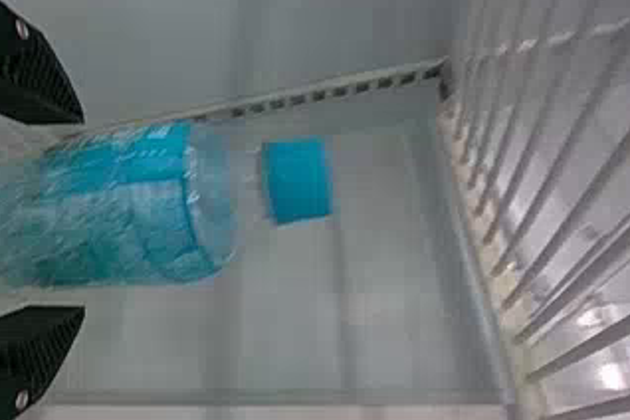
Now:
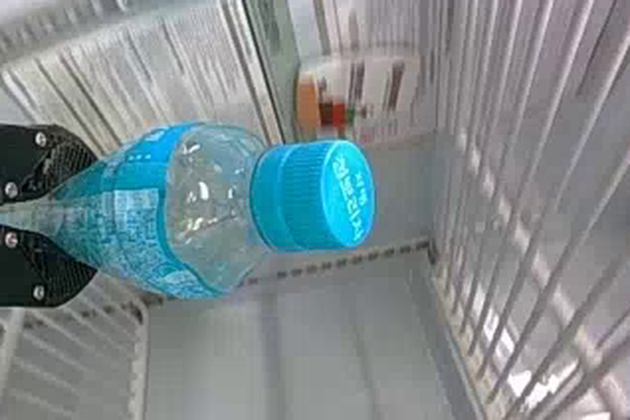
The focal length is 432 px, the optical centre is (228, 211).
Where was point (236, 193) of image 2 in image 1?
moved
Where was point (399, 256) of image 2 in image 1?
[398, 90]
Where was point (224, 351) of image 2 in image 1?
hidden
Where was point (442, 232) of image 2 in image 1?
[463, 33]
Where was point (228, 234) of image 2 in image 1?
moved
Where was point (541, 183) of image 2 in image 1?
out of view
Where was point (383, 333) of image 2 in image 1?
[364, 194]
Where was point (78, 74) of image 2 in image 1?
out of view
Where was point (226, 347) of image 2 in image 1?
hidden
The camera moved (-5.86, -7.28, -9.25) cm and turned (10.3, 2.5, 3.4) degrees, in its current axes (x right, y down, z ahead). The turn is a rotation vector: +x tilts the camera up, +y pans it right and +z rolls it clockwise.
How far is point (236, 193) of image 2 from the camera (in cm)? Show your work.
Match in image 1: it moved, so can't triangulate
Depth ≈ 12.4 cm
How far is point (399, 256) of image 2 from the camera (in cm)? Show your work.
Match in image 1: (398, 90)
Lens distortion: small
Without the rotation = (398, 90) rotated by (-10.3, -2.5, -3.4) degrees = (366, 163)
Shift in y = 163 − 256 = -93 px
Pixels from centre = 163 − 211 = -48 px
Depth = (focal length × move down − pixels from centre × move ahead) / shift = (432 × (-7.28) − (-48) × (-9.25)) / (-93) = (-3144.96 − 444) / (-93) = -3588.96 / (-93) = 38.6 cm
